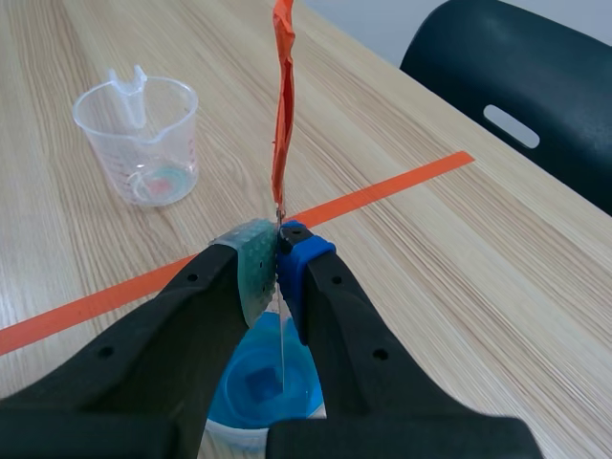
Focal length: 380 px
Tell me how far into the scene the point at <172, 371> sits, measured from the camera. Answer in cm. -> 7.4 centimeters
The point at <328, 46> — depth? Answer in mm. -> 590 millimeters
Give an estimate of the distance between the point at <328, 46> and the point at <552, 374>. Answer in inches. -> 20.9 inches
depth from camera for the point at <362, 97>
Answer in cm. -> 49.6 centimeters
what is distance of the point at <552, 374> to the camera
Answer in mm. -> 269 millimeters
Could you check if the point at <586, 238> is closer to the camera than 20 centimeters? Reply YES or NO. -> NO
